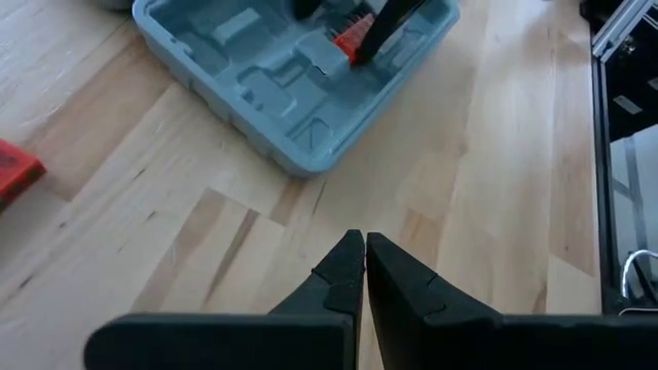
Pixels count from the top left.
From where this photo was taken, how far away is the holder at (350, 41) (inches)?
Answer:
approx. 8.4 in
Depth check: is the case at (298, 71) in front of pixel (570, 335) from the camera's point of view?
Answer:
no
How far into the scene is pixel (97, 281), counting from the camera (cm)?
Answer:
approx. 13.2 cm
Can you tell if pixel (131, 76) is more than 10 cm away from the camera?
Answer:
yes
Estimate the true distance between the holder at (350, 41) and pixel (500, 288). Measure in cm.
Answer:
approx. 18.3 cm
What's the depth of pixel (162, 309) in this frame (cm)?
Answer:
approx. 13.7 cm
